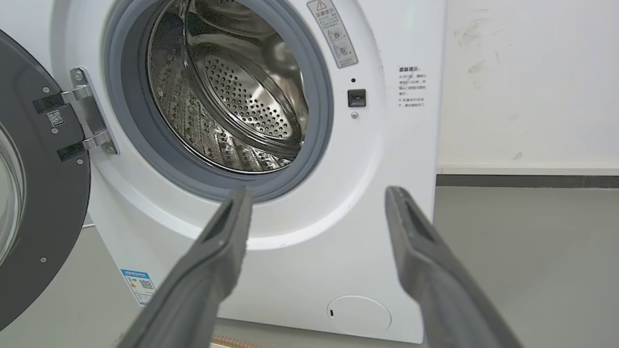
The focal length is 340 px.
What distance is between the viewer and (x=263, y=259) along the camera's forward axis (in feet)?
1.905

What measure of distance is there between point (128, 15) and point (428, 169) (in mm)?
432

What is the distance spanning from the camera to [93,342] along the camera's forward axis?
0.726 metres

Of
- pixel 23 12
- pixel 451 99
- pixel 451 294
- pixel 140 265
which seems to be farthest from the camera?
pixel 451 99

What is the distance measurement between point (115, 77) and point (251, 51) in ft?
1.258

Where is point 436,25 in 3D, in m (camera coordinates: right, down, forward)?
(0.129, -0.151, 0.345)

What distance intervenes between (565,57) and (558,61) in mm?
18

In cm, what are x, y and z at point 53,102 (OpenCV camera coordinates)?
(-35.9, -10.1, 47.1)

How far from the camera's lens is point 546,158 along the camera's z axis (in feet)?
3.156

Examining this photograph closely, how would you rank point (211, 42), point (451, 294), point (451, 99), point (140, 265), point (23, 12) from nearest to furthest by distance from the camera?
point (451, 294) → point (23, 12) → point (140, 265) → point (211, 42) → point (451, 99)

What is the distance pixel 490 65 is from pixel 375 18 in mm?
671

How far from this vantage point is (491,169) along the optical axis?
1.004 meters

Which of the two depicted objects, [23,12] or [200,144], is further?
[200,144]

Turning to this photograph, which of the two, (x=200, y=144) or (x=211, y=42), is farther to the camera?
(x=211, y=42)

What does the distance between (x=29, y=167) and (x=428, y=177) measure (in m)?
0.528

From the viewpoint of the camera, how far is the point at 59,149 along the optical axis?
1.586 ft

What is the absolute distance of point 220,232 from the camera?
0.306 feet

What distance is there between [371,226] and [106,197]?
464 millimetres

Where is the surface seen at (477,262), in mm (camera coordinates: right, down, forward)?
(398, 210, 795)

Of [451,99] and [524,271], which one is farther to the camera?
[451,99]

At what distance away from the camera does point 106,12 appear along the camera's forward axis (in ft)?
1.470

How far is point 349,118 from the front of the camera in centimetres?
43.9

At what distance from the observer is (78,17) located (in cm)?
46.1
